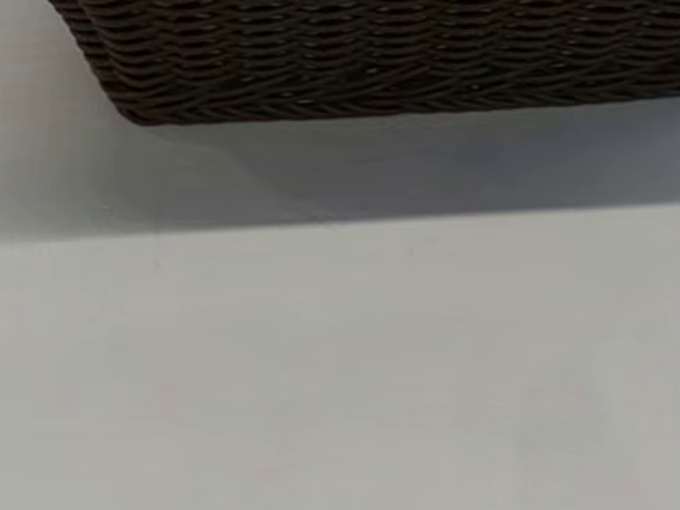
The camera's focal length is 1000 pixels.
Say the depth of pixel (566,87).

I'd estimate 13.6 inches.

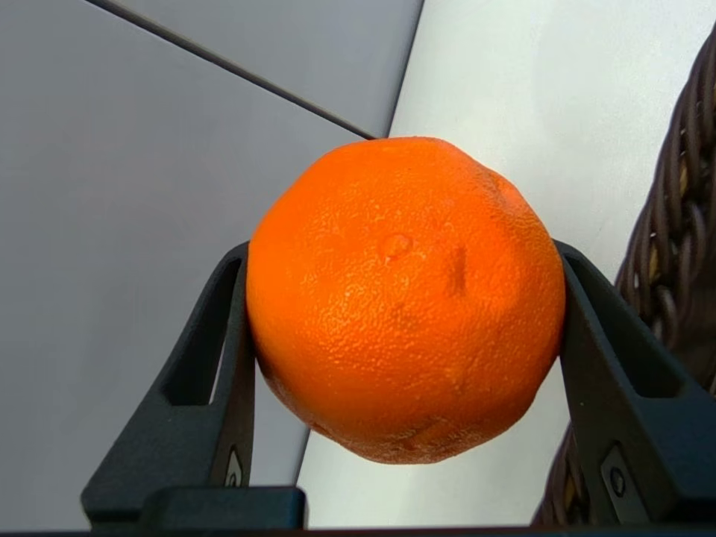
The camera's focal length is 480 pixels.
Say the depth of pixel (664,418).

I'd estimate 2.8 inches.

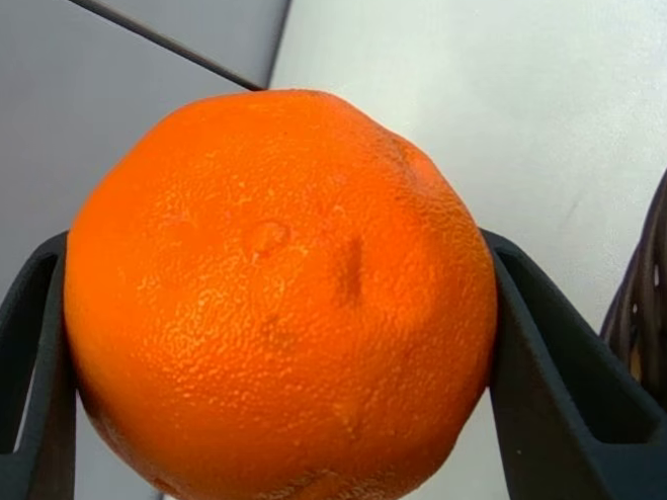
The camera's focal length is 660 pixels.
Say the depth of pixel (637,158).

I'd estimate 8.7 inches.

